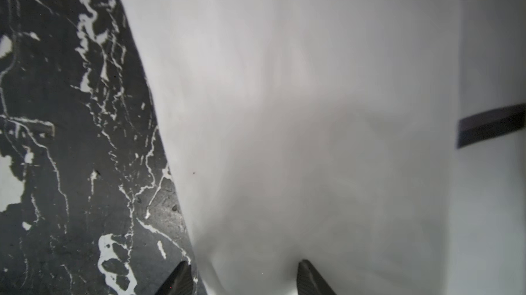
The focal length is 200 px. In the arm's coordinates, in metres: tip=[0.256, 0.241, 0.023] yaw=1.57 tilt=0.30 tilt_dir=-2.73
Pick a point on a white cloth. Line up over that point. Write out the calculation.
White cloth: pixel (306, 134)
Spot straight below the gripper: (246, 268)
Error right in the picture ≈ 0.024 m
Error up in the picture ≈ 0.062 m
Picture right, in the arm's axes = (cos(yaw), sin(yaw)) = (cos(1.57), sin(1.57)) = (0.001, 1.000)
Picture up, in the arm's axes = (-sin(yaw), cos(yaw)) = (-1.000, 0.001)
Move = error right · picture right + error up · picture up = 0.024 · (0.001, 1.000) + 0.062 · (-1.000, 0.001) = (-0.062, 0.024) m
New position = tip + move = (0.256, 0.241) + (-0.062, 0.024) = (0.194, 0.265) m
Length of the move = √((-0.062)² + 0.024²) = 0.066 m
Lined up before moving (within 0.02 m)? 0.066 ≥ 0.02, so no
